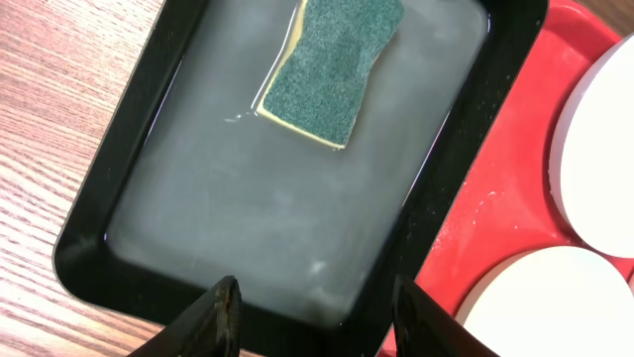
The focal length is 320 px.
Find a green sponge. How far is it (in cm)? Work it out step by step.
Position in the image: (344, 29)
Opposite edges: (289, 40), (368, 75)
Apparent span = √((368 - 289)² + (75 - 40)²) = 86 px
Actual span ≈ 5.0 cm
Depth = focal length · actual span / apparent span = 320 · 5.0 / 86 = 18.6 cm
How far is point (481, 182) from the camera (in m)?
0.241
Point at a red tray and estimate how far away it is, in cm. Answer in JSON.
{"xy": [505, 222], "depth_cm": 25.1}
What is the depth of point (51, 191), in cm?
18.5
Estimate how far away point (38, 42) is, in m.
0.174
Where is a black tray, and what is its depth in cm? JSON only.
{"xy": [113, 284], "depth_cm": 17.7}
